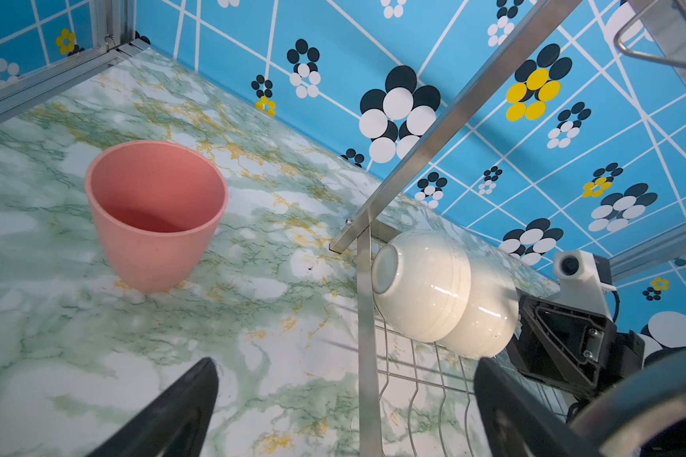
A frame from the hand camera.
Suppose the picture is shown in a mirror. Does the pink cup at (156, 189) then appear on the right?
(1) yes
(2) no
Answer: (1) yes
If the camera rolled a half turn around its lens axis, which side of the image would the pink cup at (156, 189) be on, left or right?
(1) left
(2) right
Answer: (2) right
